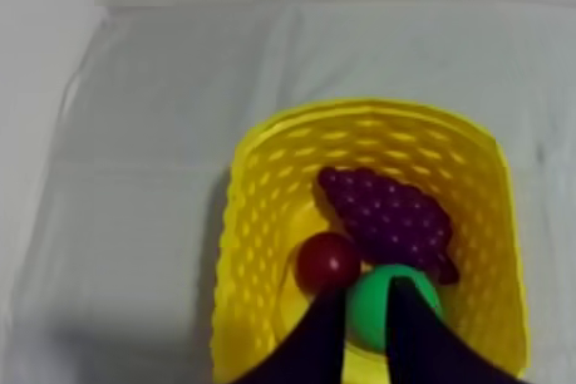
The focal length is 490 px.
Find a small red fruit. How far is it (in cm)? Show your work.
Position in the image: (326, 261)
Endpoints: (293, 273), (356, 251)
Apparent size = sqrt((356 - 293)**2 + (273 - 251)**2) = 67 px
Physical size ~ 5.3 cm
Depth = focal length * physical size / apparent size = 490 * 5.3 / 67 = 38.8 cm
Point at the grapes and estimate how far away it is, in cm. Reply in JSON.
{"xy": [385, 217], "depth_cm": 36.7}
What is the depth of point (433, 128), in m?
0.354
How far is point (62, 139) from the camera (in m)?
0.466
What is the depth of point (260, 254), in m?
0.343
